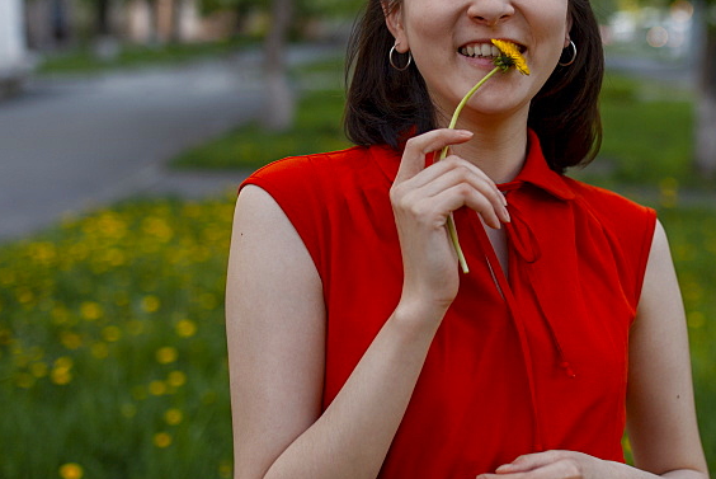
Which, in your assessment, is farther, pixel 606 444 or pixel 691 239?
pixel 691 239

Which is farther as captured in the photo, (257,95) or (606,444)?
(257,95)

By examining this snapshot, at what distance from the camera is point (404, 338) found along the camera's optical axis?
1.40m

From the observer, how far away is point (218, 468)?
375 centimetres

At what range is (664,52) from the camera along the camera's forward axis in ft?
187

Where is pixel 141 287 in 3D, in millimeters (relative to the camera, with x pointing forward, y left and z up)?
(6083, 1218, -270)

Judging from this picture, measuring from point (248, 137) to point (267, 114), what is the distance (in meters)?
0.83

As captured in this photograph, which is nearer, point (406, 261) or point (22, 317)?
point (406, 261)

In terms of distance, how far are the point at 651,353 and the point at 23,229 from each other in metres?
7.36

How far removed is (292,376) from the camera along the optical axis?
5.07 ft

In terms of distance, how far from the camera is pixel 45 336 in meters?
5.20

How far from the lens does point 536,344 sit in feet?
5.18

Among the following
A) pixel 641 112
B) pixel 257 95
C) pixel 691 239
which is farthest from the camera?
pixel 257 95

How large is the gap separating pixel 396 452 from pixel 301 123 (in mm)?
14211

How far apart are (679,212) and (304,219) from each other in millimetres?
7900

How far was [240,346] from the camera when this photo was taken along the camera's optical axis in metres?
1.57

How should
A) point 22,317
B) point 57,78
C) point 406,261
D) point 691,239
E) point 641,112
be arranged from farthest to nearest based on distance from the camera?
point 57,78, point 641,112, point 691,239, point 22,317, point 406,261

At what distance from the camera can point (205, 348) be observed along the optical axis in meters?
4.94

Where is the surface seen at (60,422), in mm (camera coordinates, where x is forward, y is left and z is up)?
(3954, 1078, -662)

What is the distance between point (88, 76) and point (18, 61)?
6791 mm

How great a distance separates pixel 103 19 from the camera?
44.1 m

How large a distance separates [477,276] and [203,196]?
333 inches

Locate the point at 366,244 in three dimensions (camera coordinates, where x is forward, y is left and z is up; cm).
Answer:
(157, -1, -1)
